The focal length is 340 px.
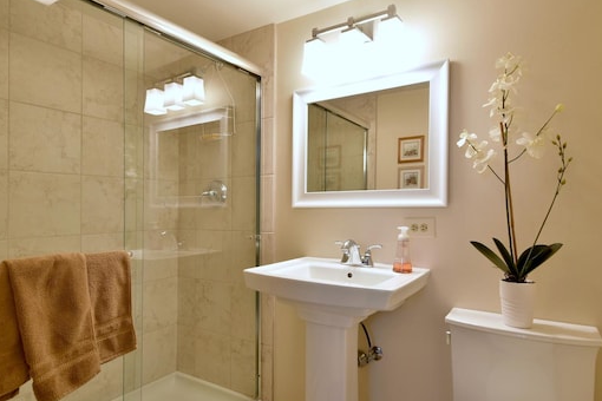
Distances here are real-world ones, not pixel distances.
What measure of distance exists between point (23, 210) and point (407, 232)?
1715mm

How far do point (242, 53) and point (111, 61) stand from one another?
0.70 metres

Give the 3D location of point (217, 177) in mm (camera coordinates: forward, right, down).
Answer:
(1864, -445, -122)

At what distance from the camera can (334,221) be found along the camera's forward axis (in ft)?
5.63

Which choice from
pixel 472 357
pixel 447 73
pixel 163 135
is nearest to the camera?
pixel 472 357

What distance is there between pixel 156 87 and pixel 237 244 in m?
0.89

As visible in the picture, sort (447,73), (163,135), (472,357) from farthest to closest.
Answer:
(163,135), (447,73), (472,357)

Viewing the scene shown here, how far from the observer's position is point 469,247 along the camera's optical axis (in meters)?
1.37

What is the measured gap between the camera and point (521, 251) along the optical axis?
4.25ft

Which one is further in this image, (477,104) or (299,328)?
(299,328)

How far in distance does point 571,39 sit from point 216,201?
1.66 m

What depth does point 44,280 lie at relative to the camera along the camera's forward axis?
1.07 metres

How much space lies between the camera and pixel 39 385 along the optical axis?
1.00 meters

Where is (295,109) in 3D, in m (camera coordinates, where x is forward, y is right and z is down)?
(1.83, -0.03, -0.48)

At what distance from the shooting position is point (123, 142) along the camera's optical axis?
1.80 metres

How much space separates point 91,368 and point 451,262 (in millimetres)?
1369

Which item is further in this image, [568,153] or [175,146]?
[175,146]

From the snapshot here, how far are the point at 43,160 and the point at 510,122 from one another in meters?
1.98

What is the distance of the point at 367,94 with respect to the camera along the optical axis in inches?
64.8

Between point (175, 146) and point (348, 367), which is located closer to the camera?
point (348, 367)

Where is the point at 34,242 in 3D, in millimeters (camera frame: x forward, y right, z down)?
(1598, -1219, 194)

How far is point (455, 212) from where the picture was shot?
4.62 feet

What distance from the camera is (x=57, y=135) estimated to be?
169 centimetres
